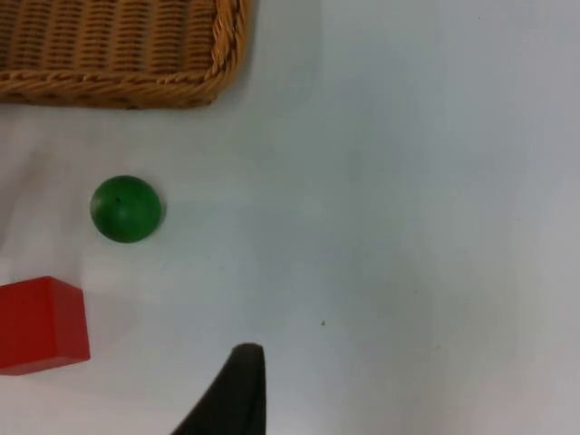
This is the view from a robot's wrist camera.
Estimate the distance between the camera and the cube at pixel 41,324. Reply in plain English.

Measured from the camera, the cube at pixel 41,324 is 31.8 cm away.

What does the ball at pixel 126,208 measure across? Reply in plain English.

From the image, the width of the ball at pixel 126,208 is estimated at 4.4 cm.

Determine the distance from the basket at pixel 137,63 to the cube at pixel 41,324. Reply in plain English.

Measured point to point, the basket at pixel 137,63 and the cube at pixel 41,324 are 20.2 cm apart.

